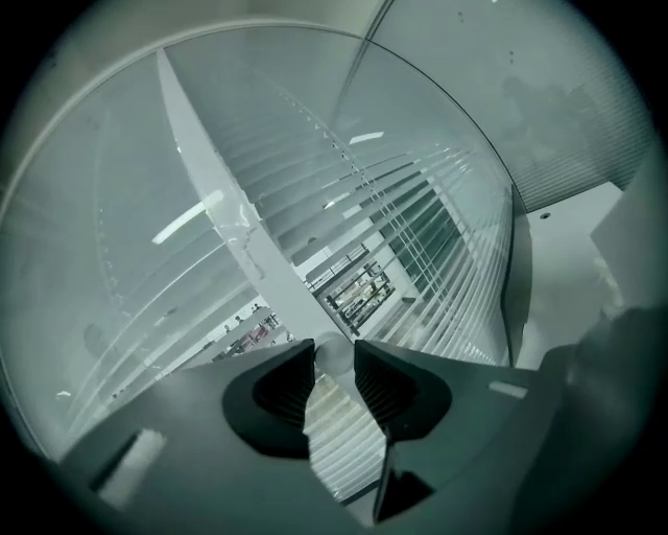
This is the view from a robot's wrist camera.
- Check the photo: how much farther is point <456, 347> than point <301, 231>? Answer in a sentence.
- Depth difference is 5.2 cm.
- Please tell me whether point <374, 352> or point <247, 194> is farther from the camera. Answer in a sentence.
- It's point <247, 194>.
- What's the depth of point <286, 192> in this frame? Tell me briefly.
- Approximately 17.3 cm.
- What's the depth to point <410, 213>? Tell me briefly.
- About 22.9 cm.
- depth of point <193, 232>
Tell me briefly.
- Maybe 13.0 cm.
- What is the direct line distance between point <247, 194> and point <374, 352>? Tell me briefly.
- Just about 19.5 cm.
